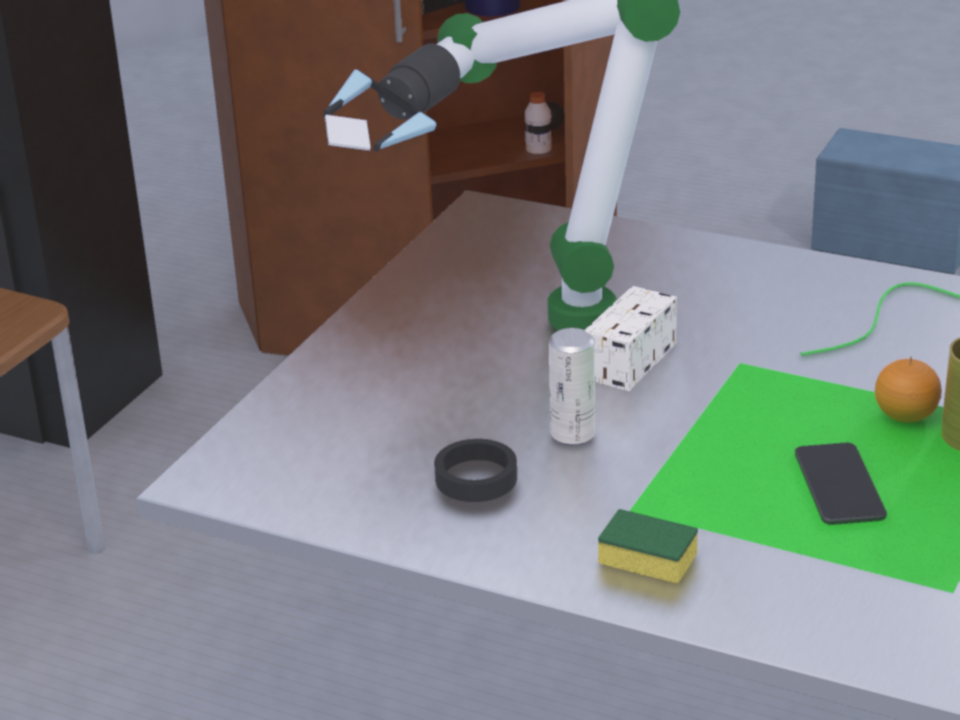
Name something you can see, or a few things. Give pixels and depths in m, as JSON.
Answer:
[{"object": "box", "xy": [633, 336], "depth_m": 2.353}, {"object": "can", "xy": [572, 386], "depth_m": 2.232}]

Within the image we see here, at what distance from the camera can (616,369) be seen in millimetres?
2371

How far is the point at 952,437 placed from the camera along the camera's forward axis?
2.237 meters

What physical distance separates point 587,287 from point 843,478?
18.00 inches

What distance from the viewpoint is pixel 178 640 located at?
3.015 metres

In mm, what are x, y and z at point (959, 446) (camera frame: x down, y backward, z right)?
(101, -2234, 558)

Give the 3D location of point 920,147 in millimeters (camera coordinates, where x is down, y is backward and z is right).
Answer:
(-439, -3973, 911)

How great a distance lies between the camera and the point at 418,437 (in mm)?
2305

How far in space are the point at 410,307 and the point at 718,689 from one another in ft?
2.541

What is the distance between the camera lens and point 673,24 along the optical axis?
2306mm

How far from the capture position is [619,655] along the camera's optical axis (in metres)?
2.944

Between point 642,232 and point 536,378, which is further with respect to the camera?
point 642,232

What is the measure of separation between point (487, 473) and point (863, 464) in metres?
0.433

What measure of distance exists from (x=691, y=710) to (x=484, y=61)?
101.0cm

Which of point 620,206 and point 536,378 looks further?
point 620,206

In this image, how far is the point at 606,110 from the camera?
7.777 feet

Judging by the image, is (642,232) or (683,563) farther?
(642,232)

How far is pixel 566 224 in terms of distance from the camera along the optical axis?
2.497 metres
